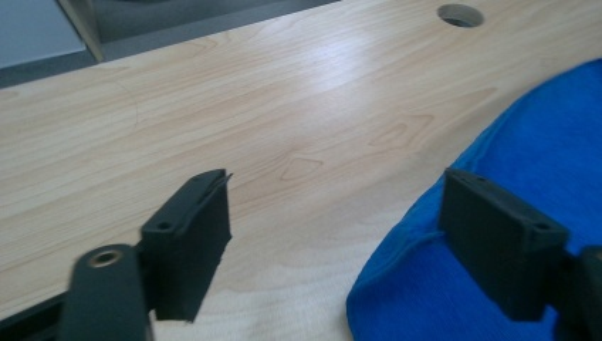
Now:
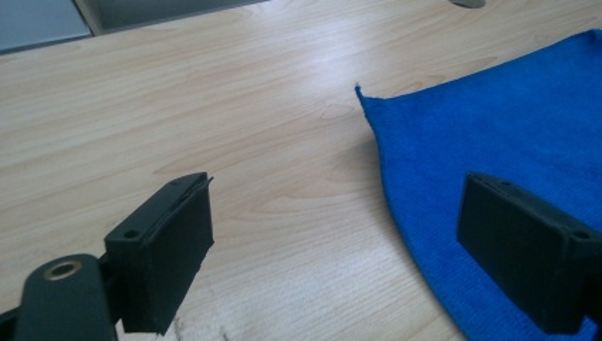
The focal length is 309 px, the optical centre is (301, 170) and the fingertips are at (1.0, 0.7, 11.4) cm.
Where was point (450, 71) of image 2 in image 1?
[441, 109]
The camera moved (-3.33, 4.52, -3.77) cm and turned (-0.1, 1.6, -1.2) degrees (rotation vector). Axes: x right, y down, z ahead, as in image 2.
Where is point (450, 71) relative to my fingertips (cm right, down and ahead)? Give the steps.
In image 1: (441, 109)
Lens distortion: small
With the camera's turn undone = (441, 109) rotated by (0.1, -1.6, 1.2) degrees = (432, 112)
Disparity in y = 112 - 71 = 41 px
Pixels from centre = 112 - 170 = -58 px
Depth = (focal length * move down - pixels from centre * move ahead) / disparity = (309 * 4.52 - (-58) * (-3.77)) / 41 = (1396.68 - 218.66) / 41 = 1178.02 / 41 = 28.7 cm
Right of the camera = (x - centre x) * depth / focal length = (450 - 301) * 28.7 / 309 = 13.8 cm
Down from the camera = (y - centre y) * depth / focal length = (71 - 170) * 28.7 / 309 = -9.2 cm
Offset = (right, down, depth) - fingertips = (13.8, -9.2, 28.7) - (1.0, 0.7, 11.4) = (12.8, -9.9, 17.3) cm
If I closed now, would that point be between the fingertips? no
